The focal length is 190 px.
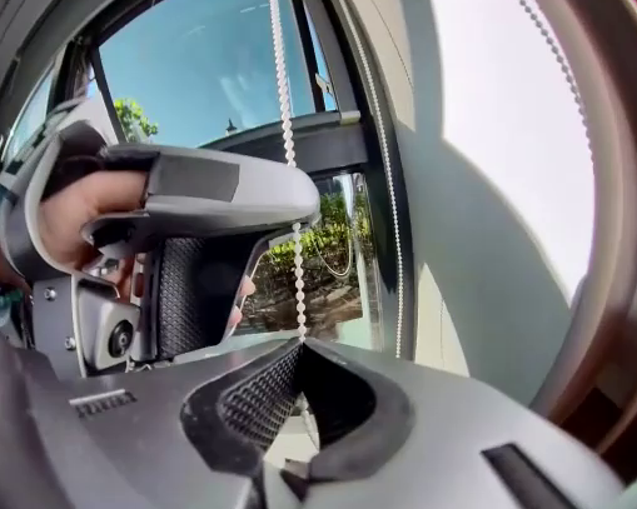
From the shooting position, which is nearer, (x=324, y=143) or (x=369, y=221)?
(x=324, y=143)

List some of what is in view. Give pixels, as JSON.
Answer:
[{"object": "chain", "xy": [287, 135]}]

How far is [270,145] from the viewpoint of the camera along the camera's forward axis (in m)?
0.28

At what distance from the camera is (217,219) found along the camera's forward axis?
8.2cm

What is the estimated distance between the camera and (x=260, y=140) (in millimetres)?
277

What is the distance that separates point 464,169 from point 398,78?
16.2 cm

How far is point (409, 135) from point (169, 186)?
276 mm

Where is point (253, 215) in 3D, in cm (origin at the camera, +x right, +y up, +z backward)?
(-3.2, 1.9, -8.9)

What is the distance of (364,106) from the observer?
25.6 cm

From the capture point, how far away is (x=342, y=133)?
0.938 ft

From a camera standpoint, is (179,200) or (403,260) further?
(403,260)

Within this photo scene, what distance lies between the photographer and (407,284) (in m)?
0.31

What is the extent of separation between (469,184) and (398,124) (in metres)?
0.16

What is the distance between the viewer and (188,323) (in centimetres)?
10.6

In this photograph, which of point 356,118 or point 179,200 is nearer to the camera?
point 179,200

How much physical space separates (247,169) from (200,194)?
26 mm

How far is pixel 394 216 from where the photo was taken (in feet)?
0.92

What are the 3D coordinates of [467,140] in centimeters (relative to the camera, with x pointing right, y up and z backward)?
(13.5, 9.9, -12.9)
